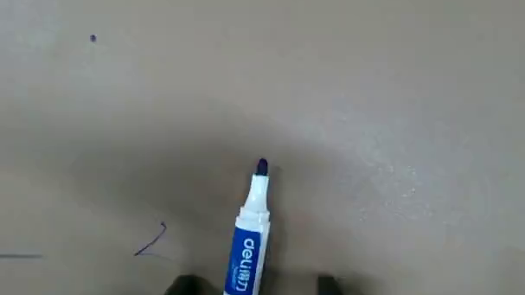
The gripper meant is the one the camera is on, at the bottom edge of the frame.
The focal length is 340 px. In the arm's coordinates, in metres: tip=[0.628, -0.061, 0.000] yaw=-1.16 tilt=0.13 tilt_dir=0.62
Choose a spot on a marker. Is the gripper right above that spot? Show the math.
Marker: at (244, 261)
Where the gripper would land: (259, 284)
Offset right in the picture ≈ -0.004 m
Offset up in the picture ≈ 0.015 m
Picture right, in the arm's axes = (cos(yaw), sin(yaw)) = (cos(-1.16), sin(-1.16)) = (0.399, -0.917)
Picture up, in the arm's axes = (-sin(yaw), cos(yaw)) = (0.917, 0.399)
Move = offset right · picture right + offset up · picture up = -0.004 · (0.399, -0.917) + 0.015 · (0.917, 0.399) = (0.012, 0.010) m
New position = tip + move = (0.628, -0.061) + (0.012, 0.010) = (0.640, -0.051) m
Distance to move = √(0.012² + 0.010²) = 0.016 m
Lined up (within 0.02 m)? 0.016 < 0.02, so yes
